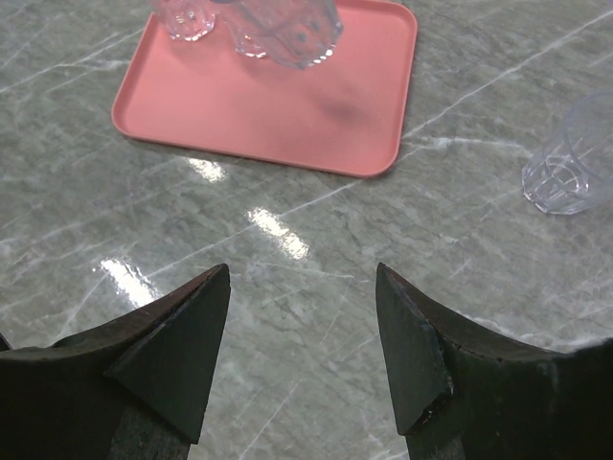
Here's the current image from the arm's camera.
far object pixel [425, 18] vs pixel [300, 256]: pixel [425, 18]
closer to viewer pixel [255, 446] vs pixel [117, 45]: pixel [255, 446]
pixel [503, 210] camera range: 37 centimeters
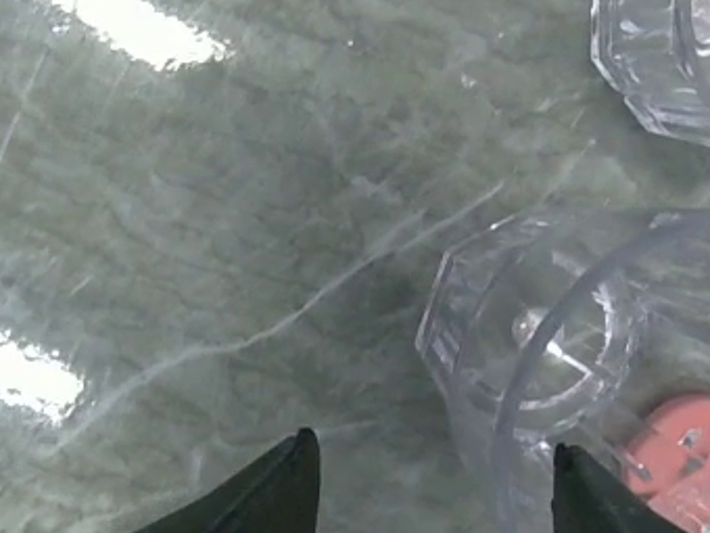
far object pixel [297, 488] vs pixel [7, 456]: pixel [7, 456]
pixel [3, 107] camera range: 19 centimeters
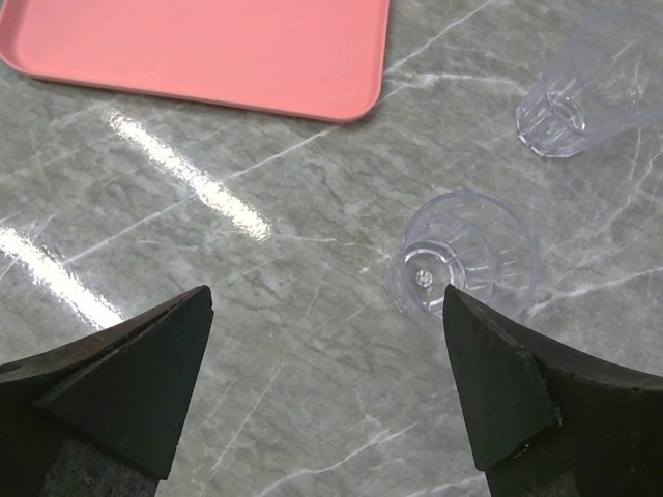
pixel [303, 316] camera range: 31 centimeters
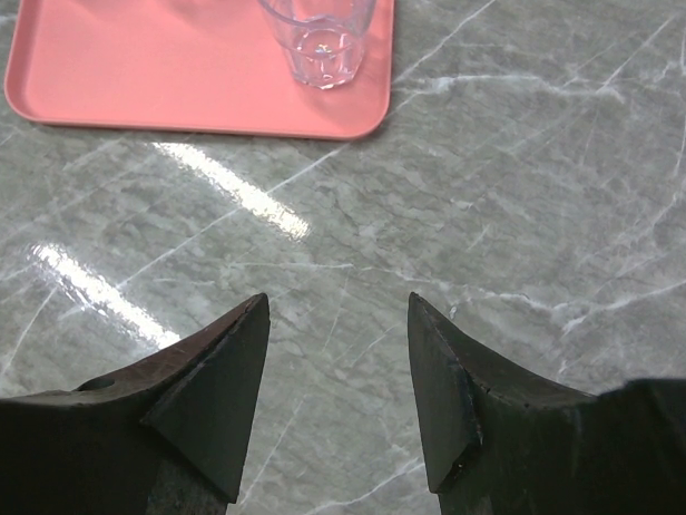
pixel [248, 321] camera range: 12 centimeters
